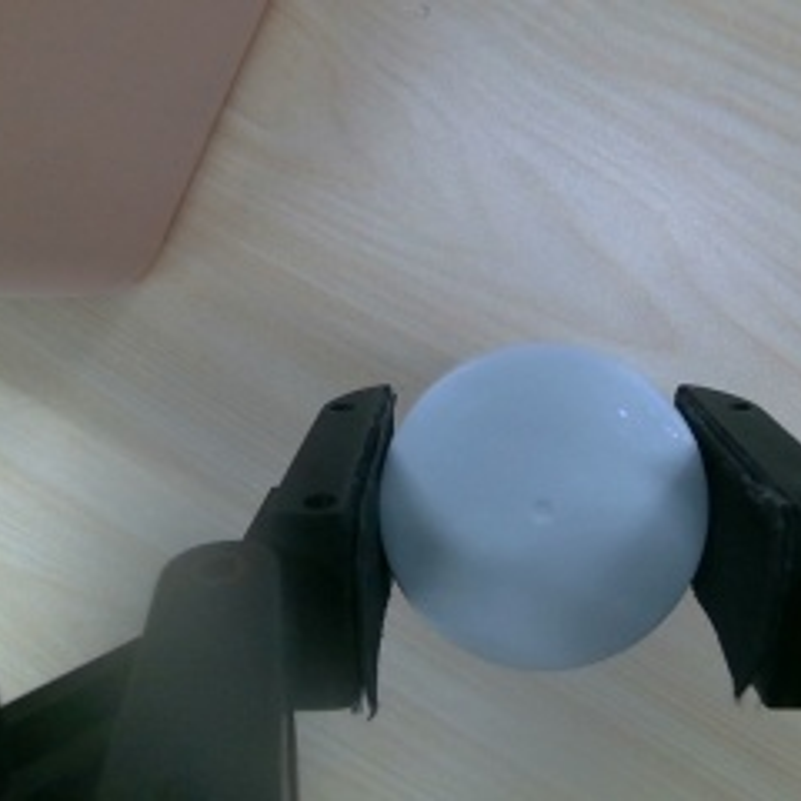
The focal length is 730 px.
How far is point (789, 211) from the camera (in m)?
0.199
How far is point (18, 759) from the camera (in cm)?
5.8
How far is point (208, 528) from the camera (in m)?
0.218
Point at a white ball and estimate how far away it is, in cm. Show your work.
Position in the image: (542, 475)
Edges: (544, 345), (544, 669)
Apparent size = 669 - 345 = 324 px
Real size: about 3.9 cm
Distance = focal length * real size / apparent size = 730 * 3.9 / 324 = 8.8 cm
